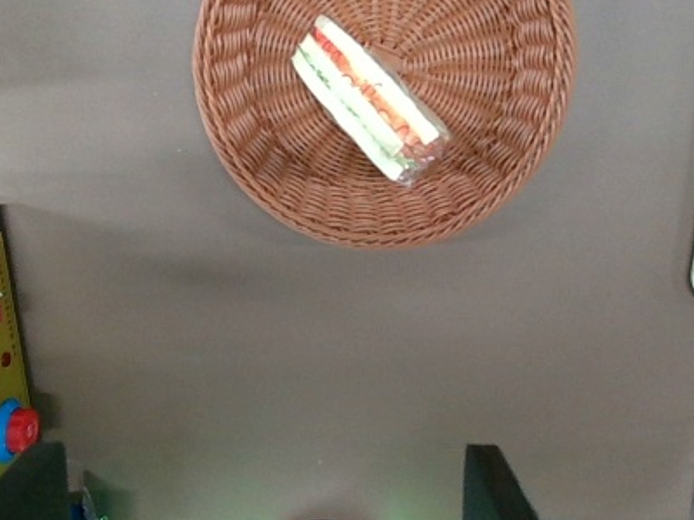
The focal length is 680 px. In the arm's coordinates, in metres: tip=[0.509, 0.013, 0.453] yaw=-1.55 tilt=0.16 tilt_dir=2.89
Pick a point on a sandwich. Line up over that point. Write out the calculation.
Sandwich: pixel (367, 100)
Spot straight below the gripper: (325, 139)
Offset right in the image ~ 0.034 m
Offset up in the image ~ 0.044 m
Image right, in the arm's axes = (cos(yaw), sin(yaw)) = (cos(-1.55), sin(-1.55)) = (0.021, -1.000)
Image up, in the arm's axes = (-sin(yaw), cos(yaw)) = (1.000, 0.021)
Move = offset right * image right + offset up * image up = 0.034 * (0.021, -1.000) + 0.044 * (1.000, 0.021) = (0.045, -0.033) m
Goal = tip + move = (0.509, 0.013) + (0.045, -0.033) = (0.554, -0.020) m
Distance to move = sqrt(0.045**2 + (-0.033)**2) = 0.056 m
Lined up to begin with (within 0.02 m)? 0.056 >= 0.02, so no
